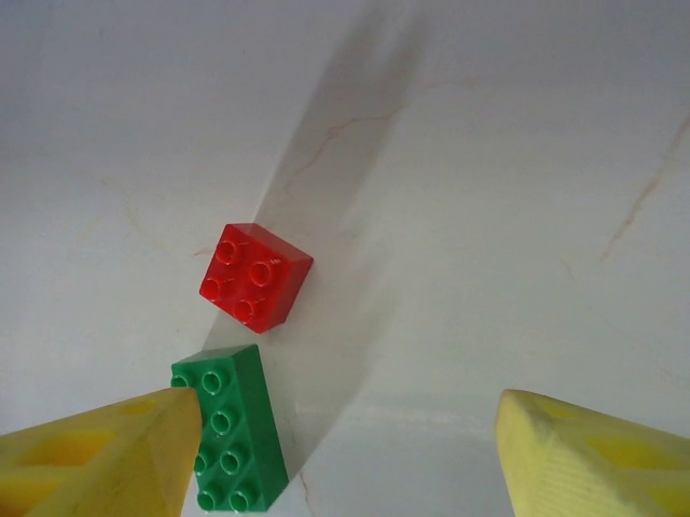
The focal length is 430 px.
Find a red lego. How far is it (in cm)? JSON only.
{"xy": [257, 271], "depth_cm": 15.3}
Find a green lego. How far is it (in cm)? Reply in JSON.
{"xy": [240, 473], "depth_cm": 16.7}
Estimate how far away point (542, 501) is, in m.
0.07
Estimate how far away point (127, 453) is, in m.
0.07
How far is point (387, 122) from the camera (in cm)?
15.4
